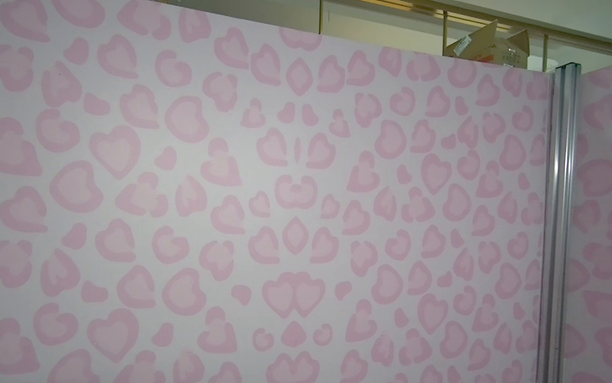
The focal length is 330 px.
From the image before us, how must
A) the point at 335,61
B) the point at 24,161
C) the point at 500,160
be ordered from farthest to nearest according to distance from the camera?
the point at 500,160, the point at 335,61, the point at 24,161

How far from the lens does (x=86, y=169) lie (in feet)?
1.44

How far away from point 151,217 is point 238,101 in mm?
231

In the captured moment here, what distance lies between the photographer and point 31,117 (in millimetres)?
409

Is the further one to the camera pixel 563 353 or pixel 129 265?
pixel 563 353

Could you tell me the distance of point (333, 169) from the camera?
2.059 feet

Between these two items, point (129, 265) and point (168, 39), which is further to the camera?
point (168, 39)

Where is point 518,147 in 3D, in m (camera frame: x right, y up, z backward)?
(0.444, 0.081, -0.813)

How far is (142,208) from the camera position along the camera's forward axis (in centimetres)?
47.1

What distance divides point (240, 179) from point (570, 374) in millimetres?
812

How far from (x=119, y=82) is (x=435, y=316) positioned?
2.329 feet

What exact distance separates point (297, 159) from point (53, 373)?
1.642 ft

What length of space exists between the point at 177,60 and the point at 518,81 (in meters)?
0.71

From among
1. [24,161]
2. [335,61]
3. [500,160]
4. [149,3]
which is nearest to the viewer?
[24,161]

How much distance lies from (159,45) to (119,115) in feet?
0.40

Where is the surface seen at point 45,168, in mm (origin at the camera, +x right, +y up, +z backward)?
(-374, 33, -413)

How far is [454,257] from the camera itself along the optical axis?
2.400 ft

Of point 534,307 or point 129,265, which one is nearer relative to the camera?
point 129,265

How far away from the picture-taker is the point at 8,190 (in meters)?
0.39

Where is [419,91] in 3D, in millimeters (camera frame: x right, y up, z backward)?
(212, 179, -717)

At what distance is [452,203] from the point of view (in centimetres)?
73.7

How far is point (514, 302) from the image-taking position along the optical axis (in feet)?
2.58

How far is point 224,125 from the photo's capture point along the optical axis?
0.54 meters
